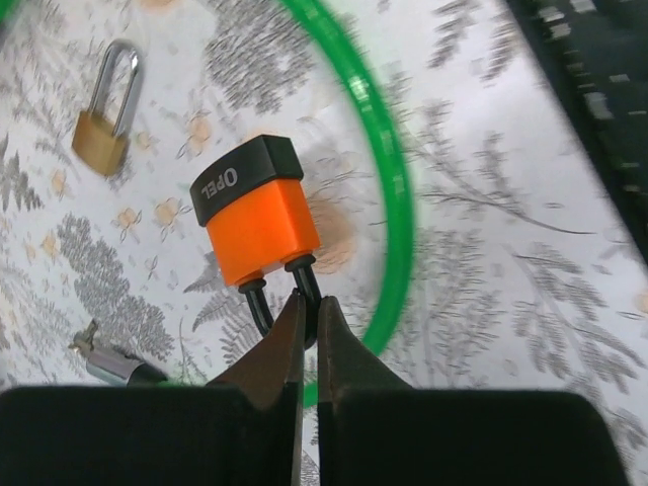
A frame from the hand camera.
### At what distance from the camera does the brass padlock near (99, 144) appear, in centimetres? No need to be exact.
Looks like 24 centimetres.

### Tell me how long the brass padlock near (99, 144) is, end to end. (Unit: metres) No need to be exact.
Around 0.07 metres long.

